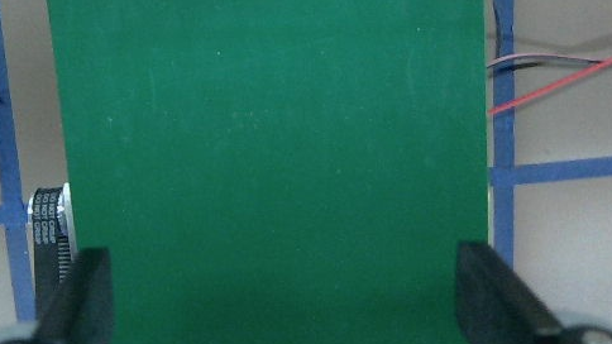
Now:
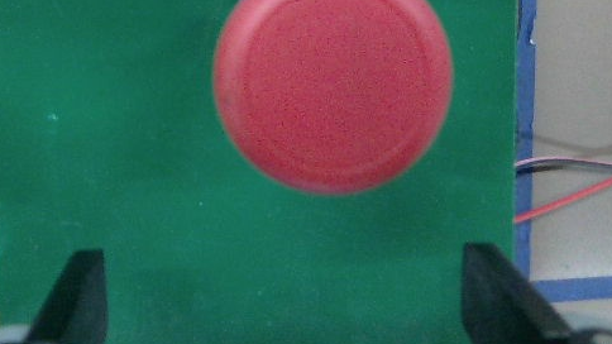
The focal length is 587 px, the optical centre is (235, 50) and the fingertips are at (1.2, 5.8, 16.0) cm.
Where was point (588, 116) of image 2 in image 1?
[563, 19]
